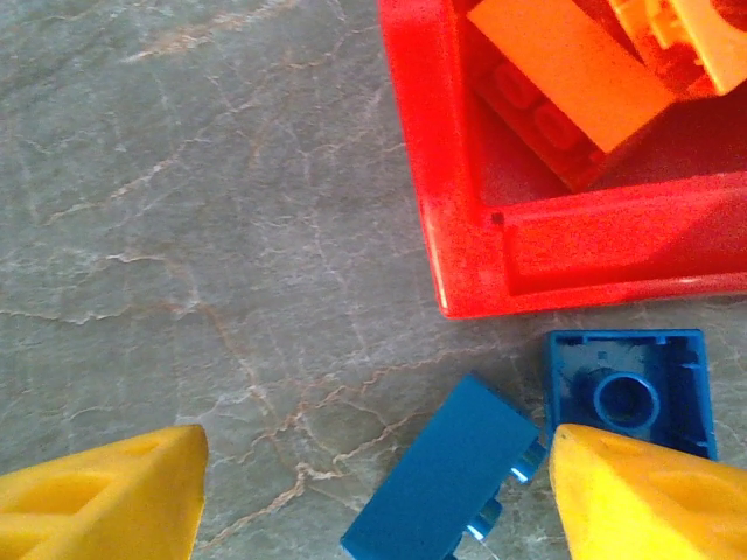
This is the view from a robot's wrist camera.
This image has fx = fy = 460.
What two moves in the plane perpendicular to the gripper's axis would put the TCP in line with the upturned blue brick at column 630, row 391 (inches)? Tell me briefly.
2.3 inches right and 0.1 inches up, roughly.
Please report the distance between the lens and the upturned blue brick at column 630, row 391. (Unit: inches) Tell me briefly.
It's 4.1 inches away.
